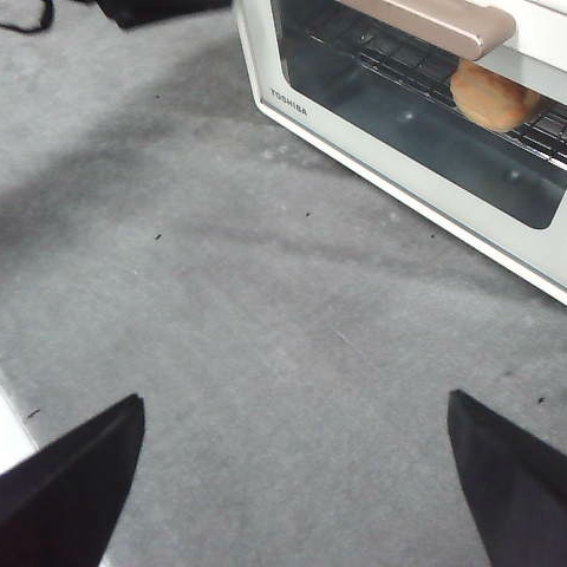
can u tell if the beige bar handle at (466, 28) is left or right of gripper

Right.

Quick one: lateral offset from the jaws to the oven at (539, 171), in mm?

183 mm to the right.

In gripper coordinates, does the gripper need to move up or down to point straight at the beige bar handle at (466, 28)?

Up.

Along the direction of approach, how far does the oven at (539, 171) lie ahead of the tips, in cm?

About 30.0 cm.

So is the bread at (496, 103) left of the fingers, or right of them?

Right.

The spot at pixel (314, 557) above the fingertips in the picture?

No.

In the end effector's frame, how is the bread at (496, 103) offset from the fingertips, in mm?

112 mm to the right, 57 mm up, 212 mm forward.

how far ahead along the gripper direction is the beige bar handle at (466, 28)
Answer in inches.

About 5.6 in.

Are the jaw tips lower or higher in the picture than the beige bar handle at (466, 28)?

Lower.

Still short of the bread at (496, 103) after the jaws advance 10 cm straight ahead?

Yes.

